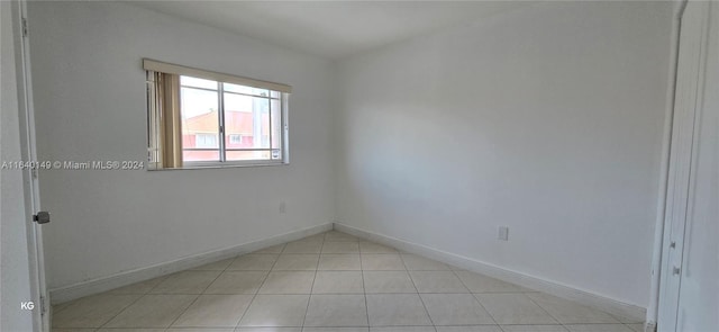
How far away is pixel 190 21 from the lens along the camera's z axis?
8.67 feet

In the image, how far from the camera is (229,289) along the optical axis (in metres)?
2.34

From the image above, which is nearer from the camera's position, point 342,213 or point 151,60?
point 151,60

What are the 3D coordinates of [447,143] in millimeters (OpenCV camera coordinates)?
(882, -225, 2832)

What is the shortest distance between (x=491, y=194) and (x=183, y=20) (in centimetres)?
323

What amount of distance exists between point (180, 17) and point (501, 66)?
2899 millimetres

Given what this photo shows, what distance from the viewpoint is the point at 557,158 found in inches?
87.0

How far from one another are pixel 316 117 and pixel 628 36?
3039mm

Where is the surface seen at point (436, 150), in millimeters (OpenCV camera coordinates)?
(794, -162, 2924)

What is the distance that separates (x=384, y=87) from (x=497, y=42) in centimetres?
126

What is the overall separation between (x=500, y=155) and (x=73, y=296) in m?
3.59

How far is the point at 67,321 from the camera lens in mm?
1886

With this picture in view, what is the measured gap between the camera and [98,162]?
223 cm

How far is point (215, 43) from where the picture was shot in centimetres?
281

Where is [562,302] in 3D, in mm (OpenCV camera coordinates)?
(1548, 1037, 2162)

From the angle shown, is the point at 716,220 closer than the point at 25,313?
Yes

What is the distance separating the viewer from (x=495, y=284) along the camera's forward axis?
8.06 ft

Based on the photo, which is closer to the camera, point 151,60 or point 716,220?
point 716,220

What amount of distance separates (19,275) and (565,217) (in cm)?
316

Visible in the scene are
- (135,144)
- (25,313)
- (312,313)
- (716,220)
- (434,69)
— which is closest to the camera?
(716,220)

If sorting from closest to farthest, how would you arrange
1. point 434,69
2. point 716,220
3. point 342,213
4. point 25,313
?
1. point 716,220
2. point 25,313
3. point 434,69
4. point 342,213

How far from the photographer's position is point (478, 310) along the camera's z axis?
81.2 inches

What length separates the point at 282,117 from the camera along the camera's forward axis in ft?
11.6
